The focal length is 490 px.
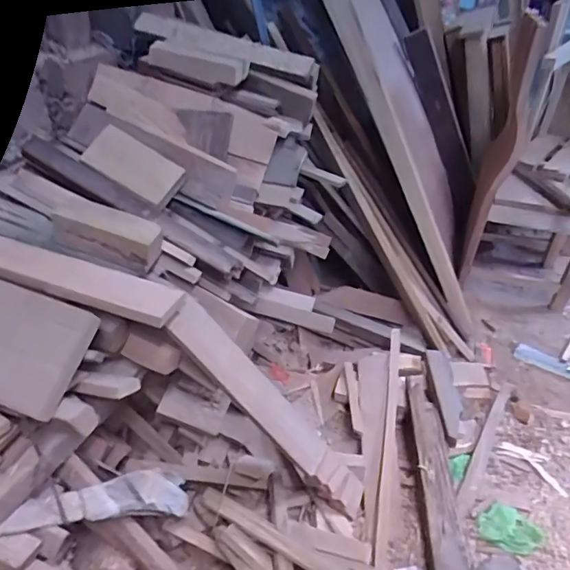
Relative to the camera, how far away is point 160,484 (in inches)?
41.72

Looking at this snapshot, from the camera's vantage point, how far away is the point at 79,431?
812mm

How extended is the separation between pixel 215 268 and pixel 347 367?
0.613 m

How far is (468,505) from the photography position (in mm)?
1242

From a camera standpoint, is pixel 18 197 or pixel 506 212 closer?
pixel 18 197

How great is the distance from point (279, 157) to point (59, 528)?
3.032 feet

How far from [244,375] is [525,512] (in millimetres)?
871

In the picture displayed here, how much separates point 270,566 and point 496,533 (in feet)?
1.890

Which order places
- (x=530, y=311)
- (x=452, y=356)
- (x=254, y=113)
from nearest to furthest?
(x=254, y=113) → (x=452, y=356) → (x=530, y=311)

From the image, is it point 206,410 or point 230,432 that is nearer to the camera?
point 206,410

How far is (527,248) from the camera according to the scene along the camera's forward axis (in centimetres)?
251.4

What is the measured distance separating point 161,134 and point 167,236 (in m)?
0.284

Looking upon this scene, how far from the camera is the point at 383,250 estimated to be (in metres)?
1.657

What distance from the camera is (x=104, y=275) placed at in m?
0.936

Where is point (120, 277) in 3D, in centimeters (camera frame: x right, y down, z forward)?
(-31.7, -1.4, 94.2)

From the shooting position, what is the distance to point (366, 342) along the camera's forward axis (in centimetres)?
174.4

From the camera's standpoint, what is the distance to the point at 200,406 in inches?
45.93

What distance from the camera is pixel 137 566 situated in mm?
1026

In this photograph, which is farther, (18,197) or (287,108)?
(287,108)

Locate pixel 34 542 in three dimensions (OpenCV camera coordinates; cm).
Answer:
(-42.6, 43.8, 83.3)

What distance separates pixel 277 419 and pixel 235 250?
39.3cm

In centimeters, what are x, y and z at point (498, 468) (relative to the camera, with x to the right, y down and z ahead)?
(60.6, 52.2, 139.0)

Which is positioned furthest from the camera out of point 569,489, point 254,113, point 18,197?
point 569,489
